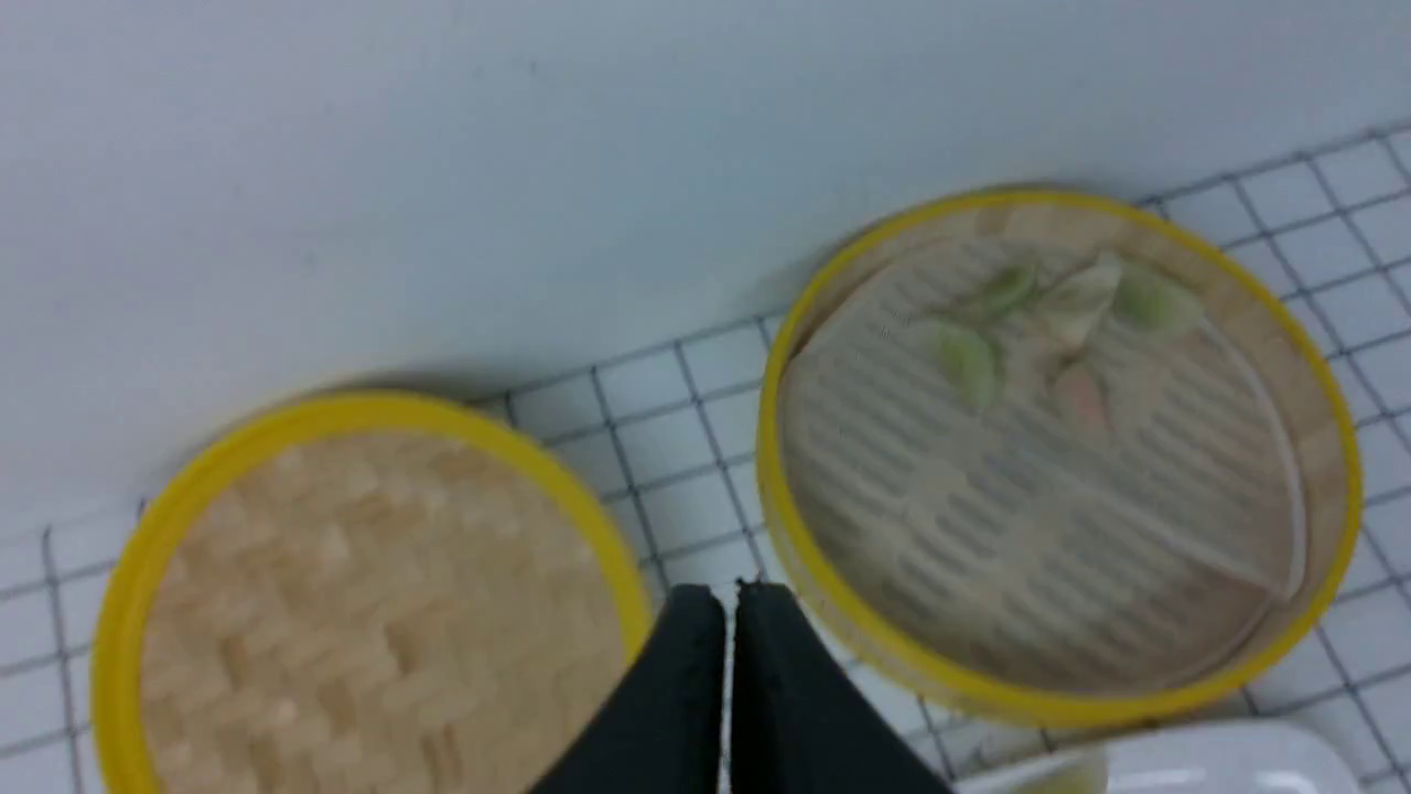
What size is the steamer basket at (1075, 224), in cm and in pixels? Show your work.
Actual size: about 26.1 cm
Opposite edges: (758, 459), (1358, 459)
Size in the image = 1358 - 758 = 600 px
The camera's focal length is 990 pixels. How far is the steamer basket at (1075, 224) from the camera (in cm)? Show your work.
Depth = focal length * actual size / size in the image = 990 * 26.1 / 600 = 43.1 cm
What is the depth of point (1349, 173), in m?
0.573
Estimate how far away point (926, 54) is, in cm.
35.2
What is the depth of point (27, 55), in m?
0.235
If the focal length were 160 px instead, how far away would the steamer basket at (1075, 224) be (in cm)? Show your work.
Depth = focal length * actual size / size in the image = 160 * 26.1 / 600 = 7.0 cm
